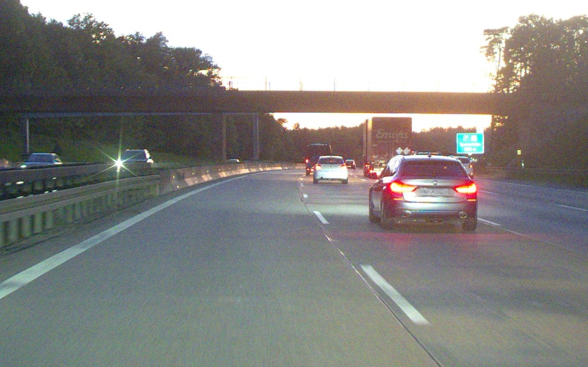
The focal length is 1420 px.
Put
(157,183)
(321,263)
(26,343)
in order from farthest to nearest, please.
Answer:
(157,183) → (321,263) → (26,343)

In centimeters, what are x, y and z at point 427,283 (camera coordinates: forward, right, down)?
(1623, 151, 113)

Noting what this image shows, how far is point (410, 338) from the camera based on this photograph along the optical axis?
37.3ft

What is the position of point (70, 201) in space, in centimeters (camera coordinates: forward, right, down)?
(2562, -403, 32)

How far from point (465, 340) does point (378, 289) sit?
397cm

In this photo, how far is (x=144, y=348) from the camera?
423 inches

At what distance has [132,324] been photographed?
1215 cm

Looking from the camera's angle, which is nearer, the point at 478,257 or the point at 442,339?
the point at 442,339

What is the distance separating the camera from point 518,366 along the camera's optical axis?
10.0m

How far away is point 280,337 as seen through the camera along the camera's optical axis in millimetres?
11484

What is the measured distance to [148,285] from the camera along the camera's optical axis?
50.1 ft

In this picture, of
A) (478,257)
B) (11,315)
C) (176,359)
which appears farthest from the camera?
(478,257)

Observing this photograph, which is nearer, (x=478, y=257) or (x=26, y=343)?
(x=26, y=343)

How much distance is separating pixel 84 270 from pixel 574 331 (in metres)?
7.06

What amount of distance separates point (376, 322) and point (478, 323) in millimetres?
911

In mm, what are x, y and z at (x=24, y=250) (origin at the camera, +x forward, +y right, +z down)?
(20423, -3874, 949)

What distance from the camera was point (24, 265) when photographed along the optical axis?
1773cm

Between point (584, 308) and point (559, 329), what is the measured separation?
5.92 ft

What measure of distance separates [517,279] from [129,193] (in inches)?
939

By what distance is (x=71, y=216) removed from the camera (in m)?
28.5

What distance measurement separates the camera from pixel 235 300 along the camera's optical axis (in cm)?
1395

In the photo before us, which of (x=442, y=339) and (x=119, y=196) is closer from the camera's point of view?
(x=442, y=339)

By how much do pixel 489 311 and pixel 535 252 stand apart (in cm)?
791
